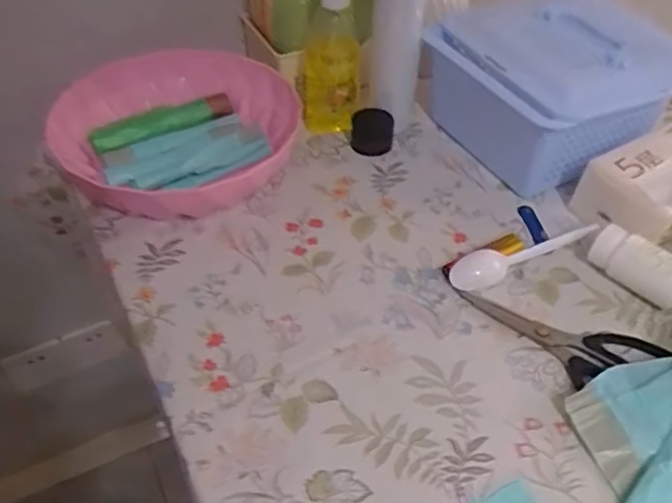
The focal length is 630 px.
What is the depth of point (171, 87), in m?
0.61
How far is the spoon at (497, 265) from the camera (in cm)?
56.4
